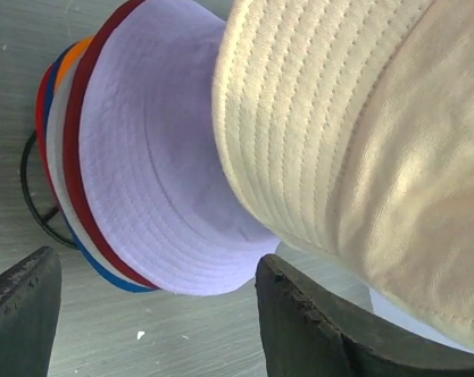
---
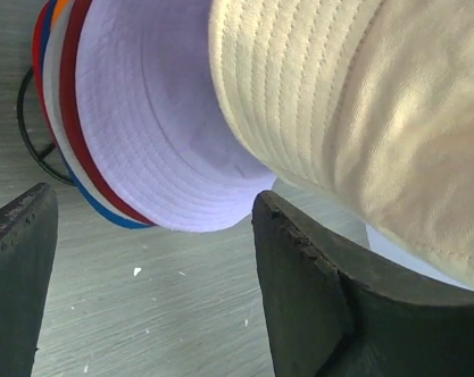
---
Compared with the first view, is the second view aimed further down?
Yes.
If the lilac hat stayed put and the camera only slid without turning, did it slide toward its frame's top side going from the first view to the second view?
No.
